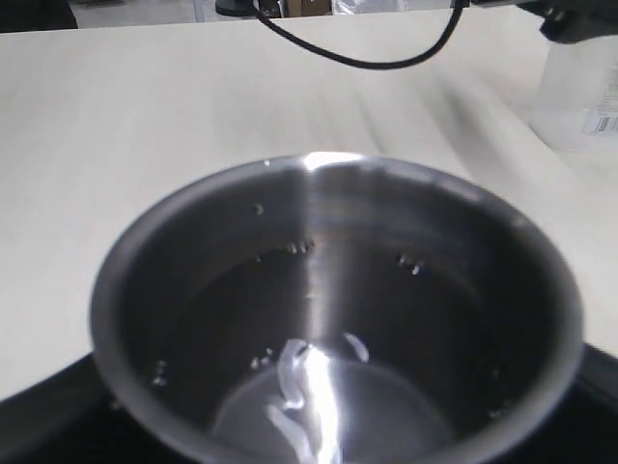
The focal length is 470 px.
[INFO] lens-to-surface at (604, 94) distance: 0.29 m.
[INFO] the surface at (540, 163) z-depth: 0.32 m.
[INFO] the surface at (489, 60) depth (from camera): 0.45 m.
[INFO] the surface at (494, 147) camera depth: 0.33 m.
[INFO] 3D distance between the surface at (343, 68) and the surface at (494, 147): 0.17 m.
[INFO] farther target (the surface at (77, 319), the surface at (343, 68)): The surface at (343, 68).
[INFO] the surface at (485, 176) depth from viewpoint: 0.31 m.
